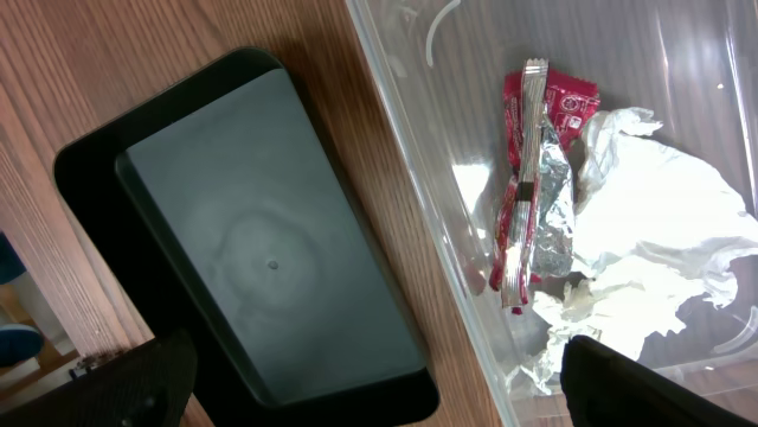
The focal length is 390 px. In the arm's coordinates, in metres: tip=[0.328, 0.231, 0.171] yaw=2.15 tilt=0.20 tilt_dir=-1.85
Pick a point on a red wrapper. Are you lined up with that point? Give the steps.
Red wrapper: at (572, 100)
Going straight down, the gripper lands at: (412, 186)
Offset right in the picture: about 0.082 m
Offset up in the picture: about 0.059 m
Picture right, in the arm's axes = (cos(yaw), sin(yaw)) = (cos(2.15), sin(2.15)) = (-0.547, 0.837)
Picture up, in the arm's axes = (-sin(yaw), cos(yaw)) = (-0.837, -0.547)
Move = offset right * picture right + offset up * picture up = 0.082 * (-0.547, 0.837) + 0.059 * (-0.837, -0.547) = (-0.094, 0.036) m
Goal = tip + move = (0.328, 0.231) + (-0.094, 0.036) = (0.234, 0.267) m
Length of the move = sqrt((-0.094)^2 + 0.036^2) = 0.101 m
Lined up (within 0.02 m)? 0.101 >= 0.02, so no
